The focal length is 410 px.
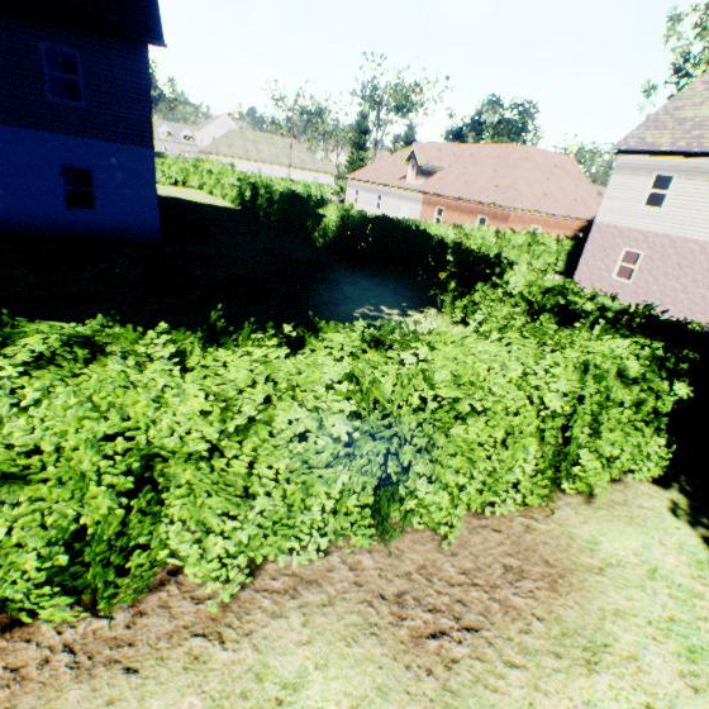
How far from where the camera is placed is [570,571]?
15.0 feet

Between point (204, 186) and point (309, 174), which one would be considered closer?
point (204, 186)

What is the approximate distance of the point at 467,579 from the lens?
14.1ft

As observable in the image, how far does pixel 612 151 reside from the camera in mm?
20277

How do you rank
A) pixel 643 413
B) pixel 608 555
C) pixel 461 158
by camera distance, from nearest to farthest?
pixel 608 555 → pixel 643 413 → pixel 461 158

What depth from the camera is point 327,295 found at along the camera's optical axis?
45.1 ft

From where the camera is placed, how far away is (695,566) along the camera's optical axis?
16.0 ft

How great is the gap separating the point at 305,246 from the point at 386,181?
21568 mm

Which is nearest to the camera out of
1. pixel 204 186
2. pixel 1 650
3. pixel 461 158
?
pixel 1 650

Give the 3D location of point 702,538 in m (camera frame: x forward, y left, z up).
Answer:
(5.35, -4.79, -2.54)

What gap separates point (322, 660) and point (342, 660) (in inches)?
6.9

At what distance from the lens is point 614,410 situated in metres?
5.19

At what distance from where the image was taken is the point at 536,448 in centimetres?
491

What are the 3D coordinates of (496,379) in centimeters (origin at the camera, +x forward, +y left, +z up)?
(422, -151, -26)

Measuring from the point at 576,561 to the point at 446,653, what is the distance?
2185mm

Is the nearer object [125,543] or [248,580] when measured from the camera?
[125,543]

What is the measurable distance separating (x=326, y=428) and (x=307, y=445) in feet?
1.23

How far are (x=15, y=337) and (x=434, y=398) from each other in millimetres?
3600

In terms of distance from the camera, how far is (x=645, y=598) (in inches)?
172

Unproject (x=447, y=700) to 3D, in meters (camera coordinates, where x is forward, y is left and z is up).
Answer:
(3.23, -0.77, -2.85)

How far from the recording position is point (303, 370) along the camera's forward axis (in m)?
3.56

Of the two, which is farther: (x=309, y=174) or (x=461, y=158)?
(x=309, y=174)

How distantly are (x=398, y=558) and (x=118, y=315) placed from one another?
380cm
